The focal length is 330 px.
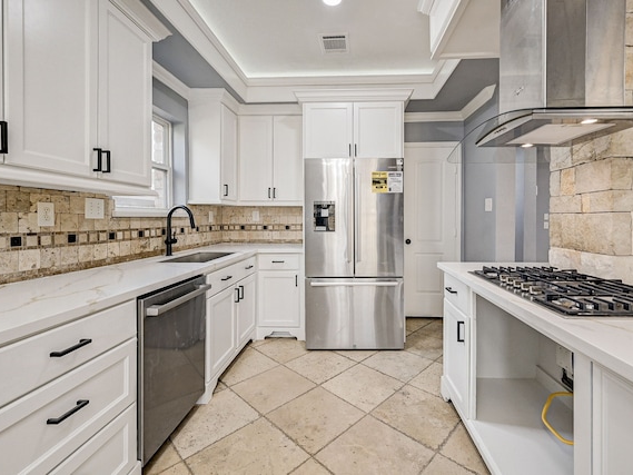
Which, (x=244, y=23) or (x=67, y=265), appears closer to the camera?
(x=67, y=265)

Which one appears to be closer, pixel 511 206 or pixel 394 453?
pixel 394 453

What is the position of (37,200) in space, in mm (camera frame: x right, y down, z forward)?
(-1377, -181, 1566)

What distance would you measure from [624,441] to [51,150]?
2.07 m

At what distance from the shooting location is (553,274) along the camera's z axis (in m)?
1.63

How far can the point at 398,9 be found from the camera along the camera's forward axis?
2.32m

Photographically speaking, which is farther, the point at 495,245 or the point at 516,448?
the point at 495,245

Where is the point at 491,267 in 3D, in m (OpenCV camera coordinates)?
(1.03, 0.18, 1.97)

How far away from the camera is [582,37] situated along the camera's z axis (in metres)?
1.34

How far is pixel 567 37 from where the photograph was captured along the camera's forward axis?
1.34m

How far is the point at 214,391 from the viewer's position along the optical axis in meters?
2.27

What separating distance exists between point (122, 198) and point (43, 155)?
1099 mm

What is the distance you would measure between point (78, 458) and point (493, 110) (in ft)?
12.3

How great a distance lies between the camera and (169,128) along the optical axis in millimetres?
3041

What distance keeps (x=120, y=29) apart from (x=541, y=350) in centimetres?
303

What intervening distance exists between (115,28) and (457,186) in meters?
3.58

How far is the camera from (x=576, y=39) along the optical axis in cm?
134

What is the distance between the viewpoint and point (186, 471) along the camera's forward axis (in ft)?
5.09

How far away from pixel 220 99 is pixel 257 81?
1.56ft

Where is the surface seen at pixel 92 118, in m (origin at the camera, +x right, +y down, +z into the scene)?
(-1.05, -0.56, 1.50)

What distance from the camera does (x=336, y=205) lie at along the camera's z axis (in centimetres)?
302

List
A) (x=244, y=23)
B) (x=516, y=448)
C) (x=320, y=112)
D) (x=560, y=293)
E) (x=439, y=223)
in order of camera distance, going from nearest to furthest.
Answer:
(x=560, y=293), (x=516, y=448), (x=244, y=23), (x=320, y=112), (x=439, y=223)

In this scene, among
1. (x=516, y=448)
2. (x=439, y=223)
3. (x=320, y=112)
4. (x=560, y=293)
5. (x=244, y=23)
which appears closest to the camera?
(x=560, y=293)
